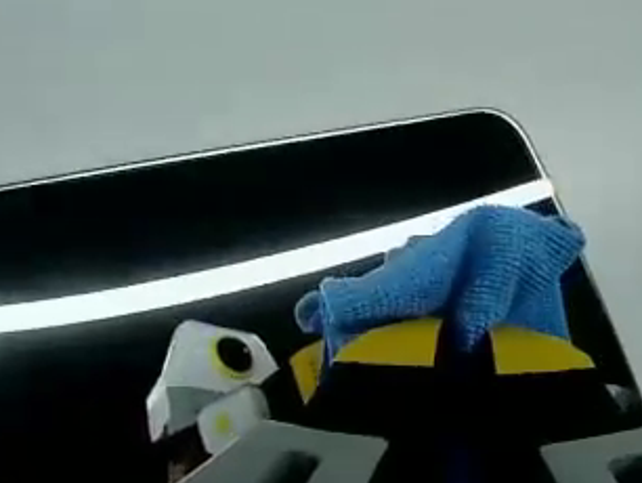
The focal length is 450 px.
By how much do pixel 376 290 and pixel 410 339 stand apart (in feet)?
0.052

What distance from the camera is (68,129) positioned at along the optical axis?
0.431ft

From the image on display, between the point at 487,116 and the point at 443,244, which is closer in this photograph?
the point at 443,244

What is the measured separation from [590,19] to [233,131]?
0.227m

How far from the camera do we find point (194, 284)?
0.417ft

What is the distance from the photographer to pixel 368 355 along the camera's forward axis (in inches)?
4.06

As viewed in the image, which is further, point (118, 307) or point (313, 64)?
point (313, 64)

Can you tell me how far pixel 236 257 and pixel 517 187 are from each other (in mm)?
107

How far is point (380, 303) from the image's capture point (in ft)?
0.374

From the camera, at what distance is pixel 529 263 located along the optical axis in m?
0.115

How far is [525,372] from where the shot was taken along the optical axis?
0.087 metres

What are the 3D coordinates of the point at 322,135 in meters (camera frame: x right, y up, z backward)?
(0.000, 0.036, -0.149)

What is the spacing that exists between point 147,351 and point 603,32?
0.289 metres

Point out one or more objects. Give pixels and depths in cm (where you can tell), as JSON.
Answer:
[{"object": "rectangular mirror", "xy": [183, 257]}, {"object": "blue cleaning cloth", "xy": [466, 267], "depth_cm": 11.6}]

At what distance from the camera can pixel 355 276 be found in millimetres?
138

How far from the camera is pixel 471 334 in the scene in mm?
108

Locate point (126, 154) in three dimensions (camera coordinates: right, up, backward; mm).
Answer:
(-65, 24, -134)

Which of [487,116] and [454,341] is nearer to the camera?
[454,341]
